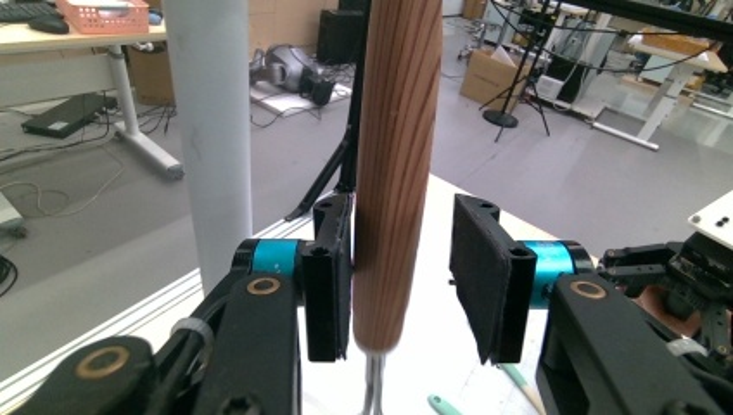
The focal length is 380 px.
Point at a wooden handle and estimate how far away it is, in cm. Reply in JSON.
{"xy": [403, 45], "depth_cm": 7.6}
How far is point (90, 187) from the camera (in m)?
1.508
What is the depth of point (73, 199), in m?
1.441
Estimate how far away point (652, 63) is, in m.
3.595
